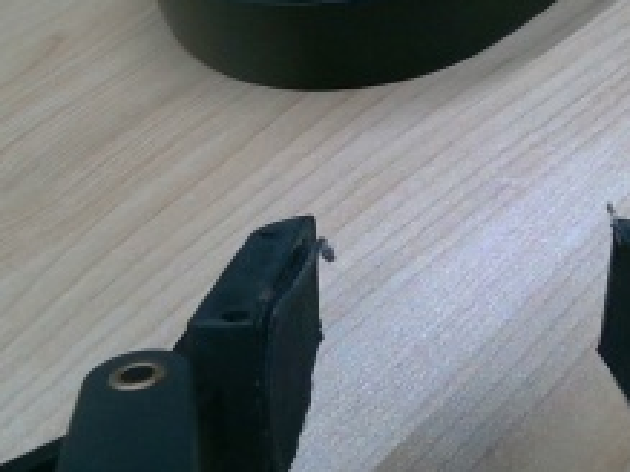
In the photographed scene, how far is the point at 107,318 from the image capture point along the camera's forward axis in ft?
0.542

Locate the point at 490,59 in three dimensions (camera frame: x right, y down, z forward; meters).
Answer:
(0.055, -0.055, 0.189)

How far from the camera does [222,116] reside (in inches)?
7.88

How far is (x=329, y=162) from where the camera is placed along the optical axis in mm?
179

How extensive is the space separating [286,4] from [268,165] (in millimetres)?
45

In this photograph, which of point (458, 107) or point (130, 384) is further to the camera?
point (458, 107)

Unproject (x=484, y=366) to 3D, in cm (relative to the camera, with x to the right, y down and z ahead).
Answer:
(3.7, 2.9, 13.4)

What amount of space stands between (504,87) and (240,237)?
0.291ft

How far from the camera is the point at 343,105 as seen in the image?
19.1cm

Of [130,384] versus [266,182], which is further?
[266,182]

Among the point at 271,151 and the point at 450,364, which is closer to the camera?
the point at 450,364

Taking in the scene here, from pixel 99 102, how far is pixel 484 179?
13.1 cm

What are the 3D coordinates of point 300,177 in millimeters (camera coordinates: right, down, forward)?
(-3, -17, 178)

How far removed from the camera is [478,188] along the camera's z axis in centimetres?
16.2

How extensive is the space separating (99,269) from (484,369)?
0.342ft

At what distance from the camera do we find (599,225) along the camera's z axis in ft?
0.481

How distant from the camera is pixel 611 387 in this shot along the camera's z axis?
0.409ft

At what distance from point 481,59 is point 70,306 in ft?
0.449

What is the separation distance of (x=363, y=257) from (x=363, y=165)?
0.031 metres

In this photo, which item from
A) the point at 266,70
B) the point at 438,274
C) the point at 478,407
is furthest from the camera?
the point at 266,70

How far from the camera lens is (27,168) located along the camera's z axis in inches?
8.06

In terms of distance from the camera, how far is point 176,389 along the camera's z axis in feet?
0.226

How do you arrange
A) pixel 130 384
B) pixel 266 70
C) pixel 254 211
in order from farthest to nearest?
pixel 266 70 > pixel 254 211 > pixel 130 384
